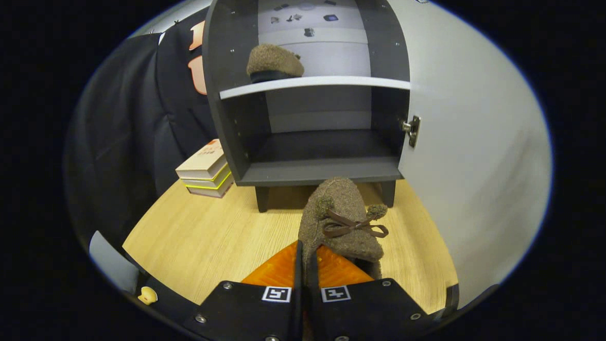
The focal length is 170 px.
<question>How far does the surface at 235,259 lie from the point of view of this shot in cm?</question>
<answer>Approximately 27.7 cm.</answer>
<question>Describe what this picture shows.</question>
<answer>A gripper with orange fingers holds a brown fuzzy shoe with a lace in front of an open dark grey cabinet on a light wooden surface.</answer>
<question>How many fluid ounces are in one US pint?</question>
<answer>There are 16 US fluid ounces in one US pint.</answer>
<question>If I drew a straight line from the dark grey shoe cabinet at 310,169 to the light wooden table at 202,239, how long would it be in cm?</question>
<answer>Approximately 32.5 cm.</answer>
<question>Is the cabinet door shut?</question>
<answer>No, the door is standing open.</answer>
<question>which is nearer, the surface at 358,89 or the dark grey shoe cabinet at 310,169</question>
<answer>The dark grey shoe cabinet at 310,169.</answer>
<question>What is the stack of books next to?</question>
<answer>The stack of books is next to the left side of the dark grey cabinet.</answer>
